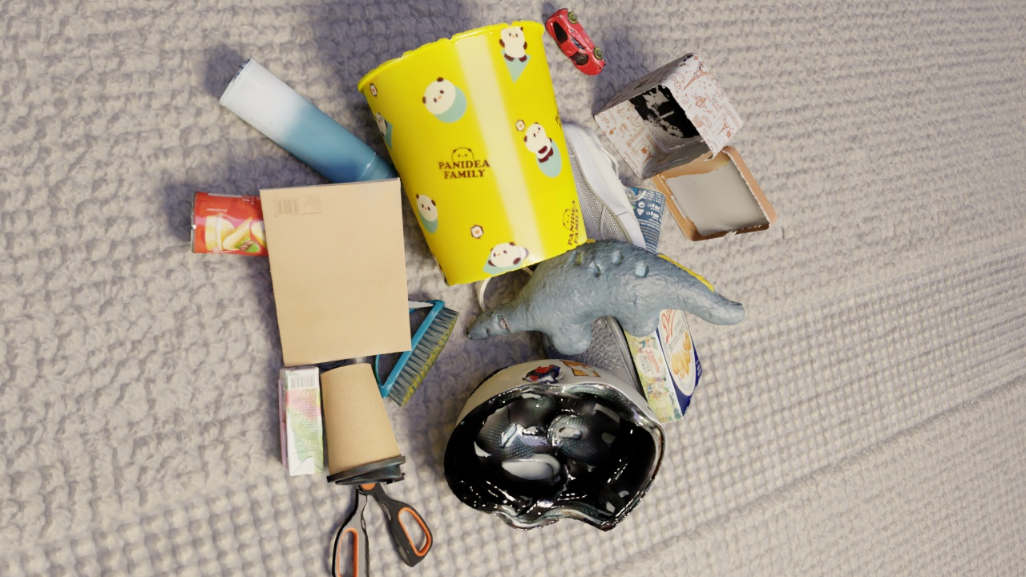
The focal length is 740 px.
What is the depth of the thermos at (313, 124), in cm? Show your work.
Edges: (238, 70), (391, 178)
Actual size parallel to the image plane: about 22.2 cm
Size in pixels = sqrt((391 - 238)^2 + (178 - 70)^2) = 187 px
Distance from the camera = focal length * actual size / size in pixels = 740 * 22.2 / 187 = 87.9 cm
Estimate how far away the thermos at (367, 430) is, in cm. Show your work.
Edges: (361, 362), (361, 483)
Actual size parallel to the image plane: about 14.3 cm
Size in pixels = 483 - 362 = 121 px
Distance from the camera = focal length * actual size / size in pixels = 740 * 14.3 / 121 = 87.5 cm
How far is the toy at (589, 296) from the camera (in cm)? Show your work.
Edges: (467, 336), (711, 290)
Actual size parallel to the image plane: about 31.3 cm
Size in pixels = sqrt((711 - 467)^2 + (336 - 290)^2) = 248 px
Distance from the camera = focal length * actual size / size in pixels = 740 * 31.3 / 248 = 93.4 cm
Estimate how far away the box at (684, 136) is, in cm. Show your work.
Edges: (640, 77), (745, 233)
Actual size parallel to the image plane: about 27.1 cm
Size in pixels = sqrt((745 - 640)^2 + (233 - 77)^2) = 188 px
Distance from the camera = focal length * actual size / size in pixels = 740 * 27.1 / 188 = 106.7 cm
